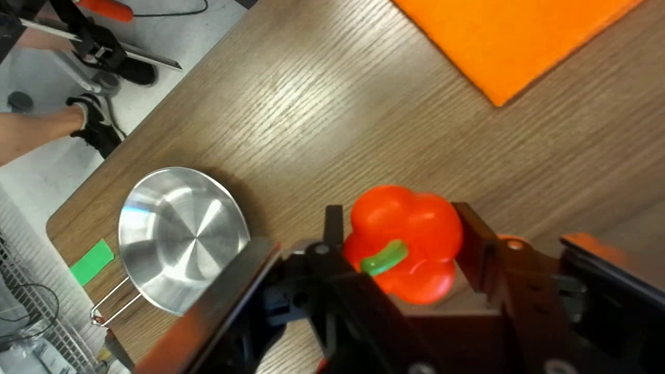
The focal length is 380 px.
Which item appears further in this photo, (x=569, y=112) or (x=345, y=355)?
(x=569, y=112)

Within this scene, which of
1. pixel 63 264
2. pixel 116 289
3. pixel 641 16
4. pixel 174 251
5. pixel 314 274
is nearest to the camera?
pixel 314 274

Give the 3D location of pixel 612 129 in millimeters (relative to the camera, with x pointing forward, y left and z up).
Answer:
(269, -196, 42)

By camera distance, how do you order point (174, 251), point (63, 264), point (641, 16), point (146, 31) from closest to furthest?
1. point (641, 16)
2. point (174, 251)
3. point (146, 31)
4. point (63, 264)

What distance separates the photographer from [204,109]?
1.138ft

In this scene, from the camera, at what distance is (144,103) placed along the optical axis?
1145 millimetres

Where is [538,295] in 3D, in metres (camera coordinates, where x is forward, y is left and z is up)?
(0.096, -0.051, -0.027)

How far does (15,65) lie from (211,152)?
4.207 ft

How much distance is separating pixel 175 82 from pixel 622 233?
3.705 feet

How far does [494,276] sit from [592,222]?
0.20 meters

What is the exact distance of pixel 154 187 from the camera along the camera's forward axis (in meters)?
0.35

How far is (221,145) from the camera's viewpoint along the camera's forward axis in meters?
0.35

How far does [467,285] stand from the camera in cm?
31.1

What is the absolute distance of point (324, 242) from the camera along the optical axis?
0.13 metres

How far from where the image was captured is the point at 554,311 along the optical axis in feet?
0.29

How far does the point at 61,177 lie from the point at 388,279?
1.43 meters

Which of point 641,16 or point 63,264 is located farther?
point 63,264

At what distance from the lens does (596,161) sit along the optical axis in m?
0.27

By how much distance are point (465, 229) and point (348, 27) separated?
214 millimetres

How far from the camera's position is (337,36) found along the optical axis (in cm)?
30.9

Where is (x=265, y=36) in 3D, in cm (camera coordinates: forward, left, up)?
(32.4, 5.8, 13.0)

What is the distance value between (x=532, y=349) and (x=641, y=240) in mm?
268

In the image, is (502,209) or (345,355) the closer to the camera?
(345,355)
